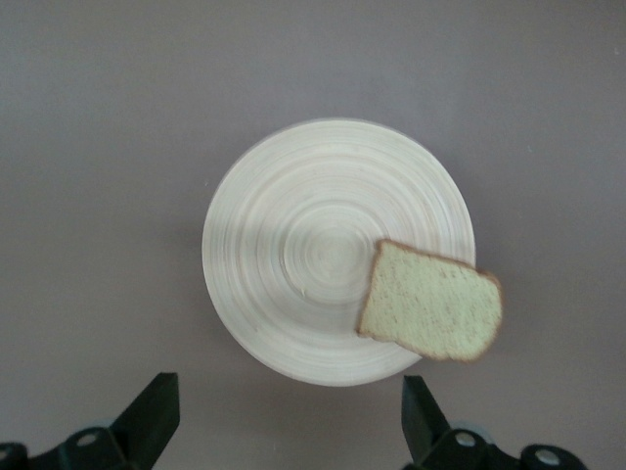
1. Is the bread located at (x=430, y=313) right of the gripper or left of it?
Right.
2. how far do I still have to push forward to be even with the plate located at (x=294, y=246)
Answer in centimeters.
28.4 cm.
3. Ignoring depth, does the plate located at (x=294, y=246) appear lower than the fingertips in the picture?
No.
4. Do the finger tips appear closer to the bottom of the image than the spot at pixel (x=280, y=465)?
No.
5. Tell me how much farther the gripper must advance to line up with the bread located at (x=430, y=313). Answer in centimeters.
24.1 cm.
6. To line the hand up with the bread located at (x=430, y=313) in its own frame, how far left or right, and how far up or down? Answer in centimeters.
Right 13.4 cm, then down 4.0 cm.
